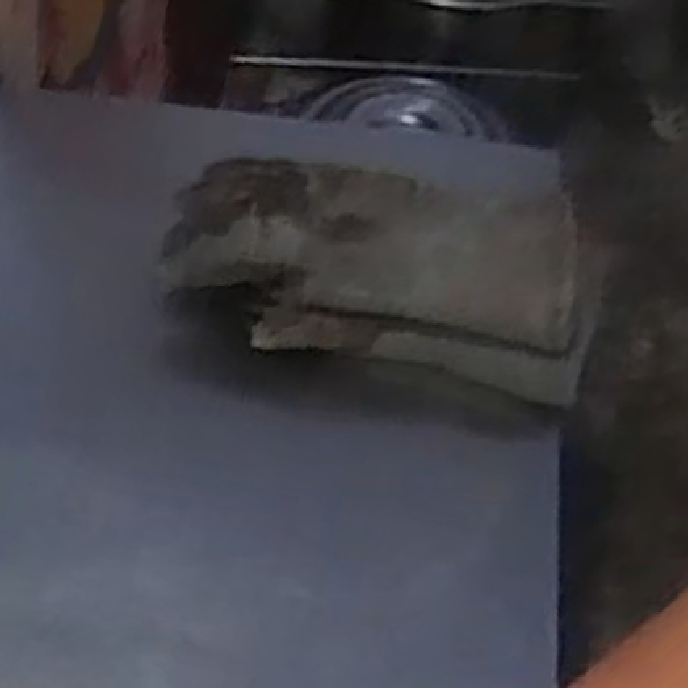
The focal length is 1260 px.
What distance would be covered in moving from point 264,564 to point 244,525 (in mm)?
36

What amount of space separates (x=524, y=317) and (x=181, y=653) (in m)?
0.370

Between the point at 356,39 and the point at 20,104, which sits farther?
the point at 356,39

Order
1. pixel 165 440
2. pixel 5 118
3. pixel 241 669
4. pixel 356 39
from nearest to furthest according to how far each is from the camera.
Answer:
pixel 241 669 → pixel 165 440 → pixel 5 118 → pixel 356 39

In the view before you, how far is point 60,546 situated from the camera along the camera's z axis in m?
0.895

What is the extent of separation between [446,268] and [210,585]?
31.4 centimetres

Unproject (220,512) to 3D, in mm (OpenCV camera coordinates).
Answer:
(-93, 127, 938)

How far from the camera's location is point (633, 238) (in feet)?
7.761

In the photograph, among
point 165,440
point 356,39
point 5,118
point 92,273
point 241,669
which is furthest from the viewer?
point 356,39

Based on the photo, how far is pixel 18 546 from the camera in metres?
0.888

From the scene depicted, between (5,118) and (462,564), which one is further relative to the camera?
(5,118)

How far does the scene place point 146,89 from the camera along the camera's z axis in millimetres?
1701

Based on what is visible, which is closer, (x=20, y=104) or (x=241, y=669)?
(x=241, y=669)

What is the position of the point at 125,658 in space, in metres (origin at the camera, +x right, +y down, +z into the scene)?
(-0.150, 0.216, 0.849)

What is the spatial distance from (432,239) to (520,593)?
296 millimetres

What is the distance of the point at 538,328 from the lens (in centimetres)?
99.5

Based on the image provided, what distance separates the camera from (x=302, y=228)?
3.235 ft

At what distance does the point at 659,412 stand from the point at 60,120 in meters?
1.220

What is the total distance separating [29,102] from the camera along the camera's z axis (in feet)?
4.164

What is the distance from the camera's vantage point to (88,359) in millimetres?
1004

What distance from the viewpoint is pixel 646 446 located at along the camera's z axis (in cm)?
204.5

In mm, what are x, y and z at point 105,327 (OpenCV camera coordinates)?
(-197, -14, 1031)

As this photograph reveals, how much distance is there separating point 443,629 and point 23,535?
308mm
